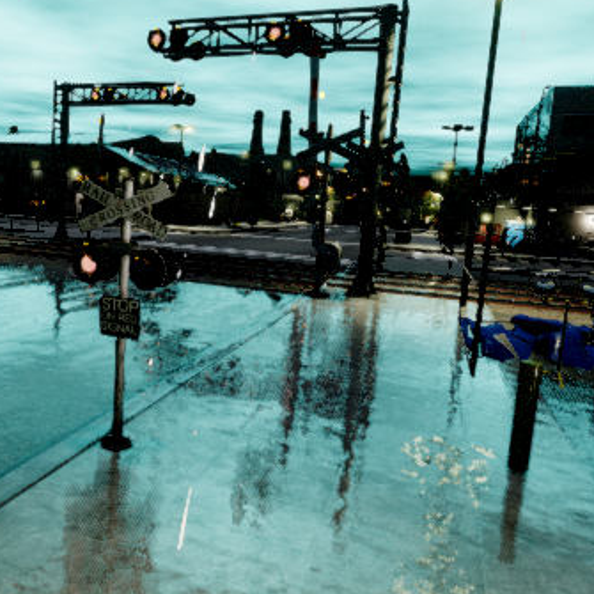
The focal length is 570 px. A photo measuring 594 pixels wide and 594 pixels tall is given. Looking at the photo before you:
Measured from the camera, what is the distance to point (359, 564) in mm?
4572

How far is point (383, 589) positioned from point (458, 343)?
9194 millimetres

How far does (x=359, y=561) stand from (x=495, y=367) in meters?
7.28

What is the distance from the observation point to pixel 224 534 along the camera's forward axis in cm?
467

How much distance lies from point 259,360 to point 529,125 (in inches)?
2687

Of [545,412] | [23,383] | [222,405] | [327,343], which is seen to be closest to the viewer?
[222,405]

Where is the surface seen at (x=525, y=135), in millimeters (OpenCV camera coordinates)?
(25750, -18912, 70476)

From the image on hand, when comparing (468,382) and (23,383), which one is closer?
(23,383)

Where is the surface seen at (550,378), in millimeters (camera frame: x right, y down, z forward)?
(4458, 1444, 11316)

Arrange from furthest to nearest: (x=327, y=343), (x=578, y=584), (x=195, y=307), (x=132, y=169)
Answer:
(x=132, y=169)
(x=195, y=307)
(x=327, y=343)
(x=578, y=584)

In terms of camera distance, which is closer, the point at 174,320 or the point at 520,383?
the point at 520,383

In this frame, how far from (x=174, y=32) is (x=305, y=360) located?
1337 cm

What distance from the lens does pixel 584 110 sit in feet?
179

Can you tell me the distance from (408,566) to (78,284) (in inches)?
610

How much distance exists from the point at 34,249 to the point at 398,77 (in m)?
17.8

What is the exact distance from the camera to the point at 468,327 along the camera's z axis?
1505cm

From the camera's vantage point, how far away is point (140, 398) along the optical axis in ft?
24.3

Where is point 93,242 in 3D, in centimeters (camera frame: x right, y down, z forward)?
(-1235, -332, 3249)

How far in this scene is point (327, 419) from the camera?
24.8 feet

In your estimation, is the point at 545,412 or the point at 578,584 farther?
the point at 545,412

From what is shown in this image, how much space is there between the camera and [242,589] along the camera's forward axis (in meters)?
4.06

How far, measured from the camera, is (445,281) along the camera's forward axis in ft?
78.4

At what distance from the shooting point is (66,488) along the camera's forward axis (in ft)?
16.4
